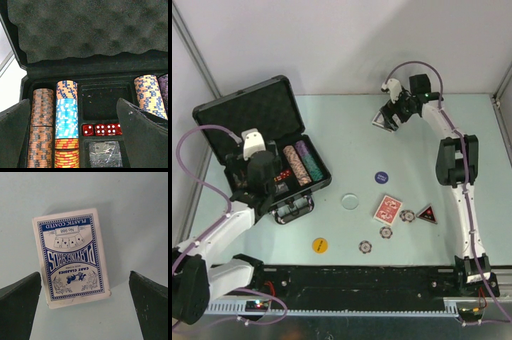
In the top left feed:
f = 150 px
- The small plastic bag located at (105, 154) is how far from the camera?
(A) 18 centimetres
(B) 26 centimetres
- (B) 26 centimetres
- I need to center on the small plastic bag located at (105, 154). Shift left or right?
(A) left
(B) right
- (B) right
